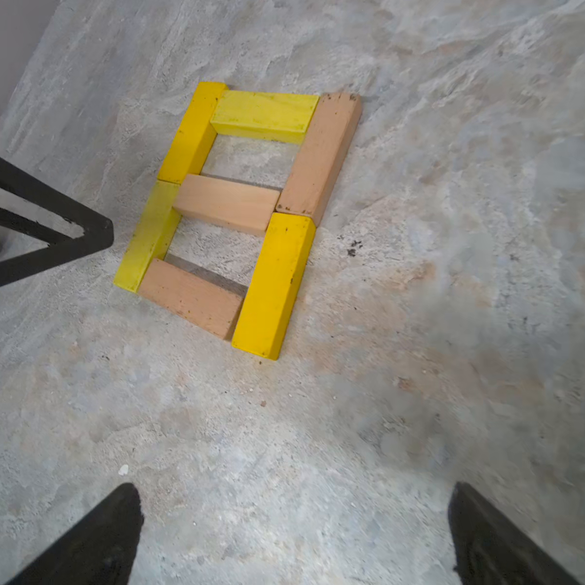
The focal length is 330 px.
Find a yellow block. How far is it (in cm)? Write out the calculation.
Position in the image: (269, 297)
Edge pixels: (253, 353), (294, 215)
Span in pixels = √((294 - 253)² + (353 - 215)²) = 144 px
Real span ≈ 9.0 cm
Depth = focal length · real span / span in pixels = 330 · 9.0 / 144 = 20.6 cm
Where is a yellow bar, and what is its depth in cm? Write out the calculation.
Position in the image: (155, 228)
Edge pixels: (129, 290), (174, 183)
Span in pixels = √((174 - 129)² + (290 - 183)²) = 116 px
Real span ≈ 9.0 cm
Depth = focal length · real span / span in pixels = 330 · 9.0 / 116 = 25.6 cm
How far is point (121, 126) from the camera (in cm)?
34.2
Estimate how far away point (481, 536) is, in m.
0.077
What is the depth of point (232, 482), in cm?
20.7
